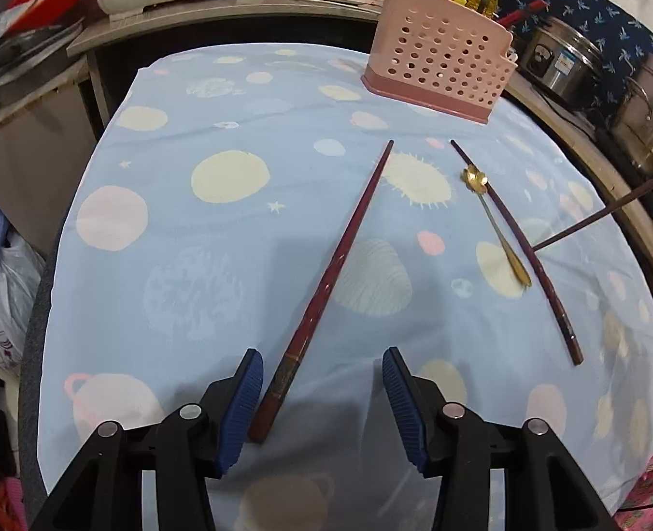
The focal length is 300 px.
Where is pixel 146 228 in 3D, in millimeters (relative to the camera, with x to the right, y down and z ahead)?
(-101, -21, 145)

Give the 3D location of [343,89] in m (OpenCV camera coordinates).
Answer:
(0.020, -0.196, 0.290)

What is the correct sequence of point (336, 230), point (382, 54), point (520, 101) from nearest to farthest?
point (336, 230)
point (382, 54)
point (520, 101)

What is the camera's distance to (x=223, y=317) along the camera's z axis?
0.129 m

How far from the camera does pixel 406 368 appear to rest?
0.102 metres

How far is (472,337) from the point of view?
147 millimetres

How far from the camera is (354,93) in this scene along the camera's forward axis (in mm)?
288

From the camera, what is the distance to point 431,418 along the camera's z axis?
2.94 inches

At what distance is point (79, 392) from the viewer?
0.086 meters

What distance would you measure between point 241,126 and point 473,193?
19.9 cm

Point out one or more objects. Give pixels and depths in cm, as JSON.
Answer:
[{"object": "dark red chopstick", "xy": [330, 277], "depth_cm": 15.1}, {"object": "small gold spoon", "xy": [494, 224], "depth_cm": 20.8}, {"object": "table", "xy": [176, 262], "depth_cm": 13.8}]

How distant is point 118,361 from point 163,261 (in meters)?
0.056

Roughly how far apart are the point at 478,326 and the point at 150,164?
0.770 feet

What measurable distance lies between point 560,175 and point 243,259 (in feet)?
1.409

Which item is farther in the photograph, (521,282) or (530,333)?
(521,282)

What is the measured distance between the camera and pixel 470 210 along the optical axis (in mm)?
210

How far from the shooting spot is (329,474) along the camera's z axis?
0.100 meters

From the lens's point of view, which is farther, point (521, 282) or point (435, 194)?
point (435, 194)
